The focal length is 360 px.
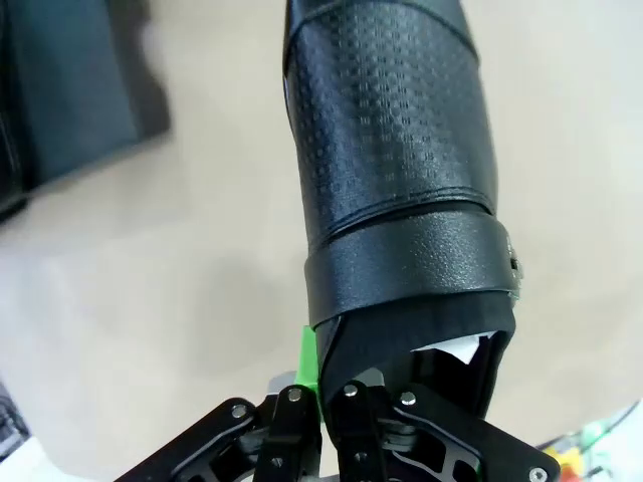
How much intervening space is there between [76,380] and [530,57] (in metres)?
0.62

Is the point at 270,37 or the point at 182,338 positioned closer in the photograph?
the point at 270,37

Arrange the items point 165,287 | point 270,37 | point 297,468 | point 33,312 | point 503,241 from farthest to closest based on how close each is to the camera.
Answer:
point 33,312, point 165,287, point 270,37, point 503,241, point 297,468

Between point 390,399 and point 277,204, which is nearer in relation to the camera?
point 390,399

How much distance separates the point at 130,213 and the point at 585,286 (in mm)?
452

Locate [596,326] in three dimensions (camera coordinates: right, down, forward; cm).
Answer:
(28.5, 8.3, 29.8)

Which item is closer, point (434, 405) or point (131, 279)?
point (434, 405)

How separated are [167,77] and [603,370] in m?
0.54

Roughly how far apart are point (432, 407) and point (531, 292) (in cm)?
26.4

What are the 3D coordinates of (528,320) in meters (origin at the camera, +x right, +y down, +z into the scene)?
(0.197, 0.070, 0.304)

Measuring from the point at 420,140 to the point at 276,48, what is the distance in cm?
24.0

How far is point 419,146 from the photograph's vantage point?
0.10 meters

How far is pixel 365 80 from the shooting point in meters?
0.10

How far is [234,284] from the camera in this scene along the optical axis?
1.062ft

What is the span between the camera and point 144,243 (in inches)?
12.79

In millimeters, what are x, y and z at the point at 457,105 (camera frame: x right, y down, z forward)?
(40, -42, 97)

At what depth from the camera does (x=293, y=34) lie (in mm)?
105

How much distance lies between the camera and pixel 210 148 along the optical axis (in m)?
0.30

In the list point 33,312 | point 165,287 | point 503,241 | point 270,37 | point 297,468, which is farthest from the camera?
point 33,312

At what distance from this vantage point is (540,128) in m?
0.27

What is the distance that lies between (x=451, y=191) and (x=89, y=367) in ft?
1.47

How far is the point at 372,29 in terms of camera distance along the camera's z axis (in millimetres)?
93

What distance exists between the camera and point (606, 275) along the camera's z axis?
0.943 ft
